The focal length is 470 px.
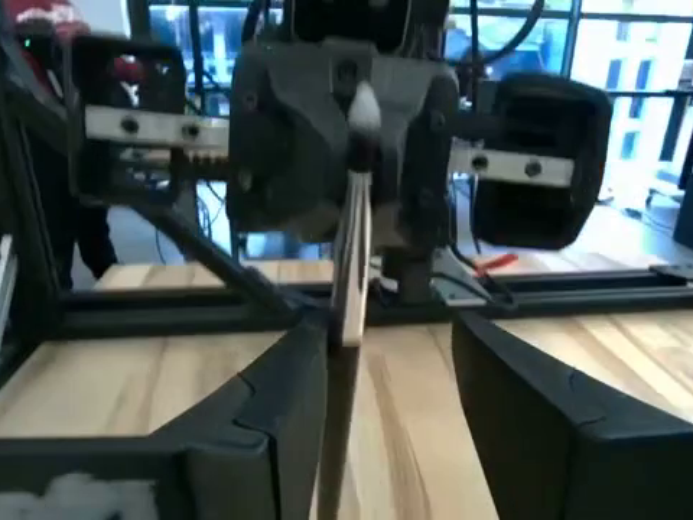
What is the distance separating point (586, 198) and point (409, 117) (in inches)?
3.03

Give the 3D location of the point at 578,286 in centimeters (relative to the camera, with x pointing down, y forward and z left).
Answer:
(3.2, 55.6, -27.8)

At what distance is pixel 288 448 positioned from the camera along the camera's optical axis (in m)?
0.066

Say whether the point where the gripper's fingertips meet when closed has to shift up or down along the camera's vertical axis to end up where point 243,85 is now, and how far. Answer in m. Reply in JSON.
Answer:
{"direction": "up", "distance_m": 0.068}

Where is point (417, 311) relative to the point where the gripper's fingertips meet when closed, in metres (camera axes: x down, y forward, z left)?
(0.035, 0.376, -0.062)

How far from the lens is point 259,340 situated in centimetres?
46.6

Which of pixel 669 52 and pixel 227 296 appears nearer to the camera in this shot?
pixel 227 296

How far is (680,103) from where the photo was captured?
13.071ft

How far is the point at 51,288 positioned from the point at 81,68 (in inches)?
14.16

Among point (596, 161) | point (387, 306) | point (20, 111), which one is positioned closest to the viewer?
point (596, 161)

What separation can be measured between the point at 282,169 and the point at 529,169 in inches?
3.49

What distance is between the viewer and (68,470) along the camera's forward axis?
0.033 meters

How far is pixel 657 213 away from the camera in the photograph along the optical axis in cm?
355.4

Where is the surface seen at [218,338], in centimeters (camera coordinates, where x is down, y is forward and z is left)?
(7.8, 46.8, 12.7)

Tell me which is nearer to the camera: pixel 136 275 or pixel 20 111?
pixel 20 111

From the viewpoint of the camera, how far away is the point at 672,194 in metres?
3.630

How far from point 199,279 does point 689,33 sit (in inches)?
195.78

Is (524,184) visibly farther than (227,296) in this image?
No

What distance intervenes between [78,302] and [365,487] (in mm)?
360

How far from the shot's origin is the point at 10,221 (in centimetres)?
39.6

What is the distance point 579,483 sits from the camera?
5.9 cm

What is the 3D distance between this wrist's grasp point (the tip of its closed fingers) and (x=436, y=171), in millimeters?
56

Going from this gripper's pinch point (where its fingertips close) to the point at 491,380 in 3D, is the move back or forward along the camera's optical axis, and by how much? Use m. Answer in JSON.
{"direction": "back", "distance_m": 0.026}

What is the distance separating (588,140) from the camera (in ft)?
0.526

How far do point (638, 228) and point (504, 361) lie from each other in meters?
3.806

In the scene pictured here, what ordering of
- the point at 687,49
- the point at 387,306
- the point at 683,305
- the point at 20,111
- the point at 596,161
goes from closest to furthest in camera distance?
the point at 596,161
the point at 20,111
the point at 387,306
the point at 683,305
the point at 687,49

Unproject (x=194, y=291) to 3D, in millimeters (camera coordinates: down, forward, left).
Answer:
(34, 517, 167)
